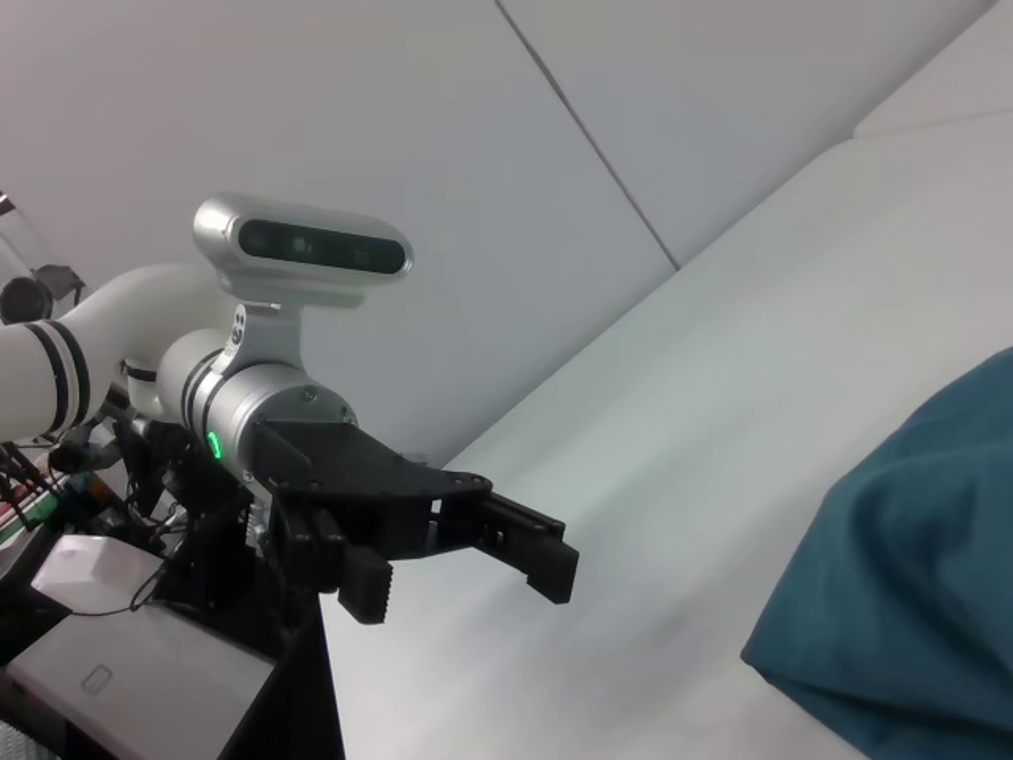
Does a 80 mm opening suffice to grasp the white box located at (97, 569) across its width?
No

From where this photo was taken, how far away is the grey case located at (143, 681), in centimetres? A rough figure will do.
Roughly 170 cm

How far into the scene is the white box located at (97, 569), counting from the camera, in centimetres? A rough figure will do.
Roughly 179 cm

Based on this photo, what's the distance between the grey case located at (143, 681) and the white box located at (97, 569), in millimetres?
Roughly 234 mm

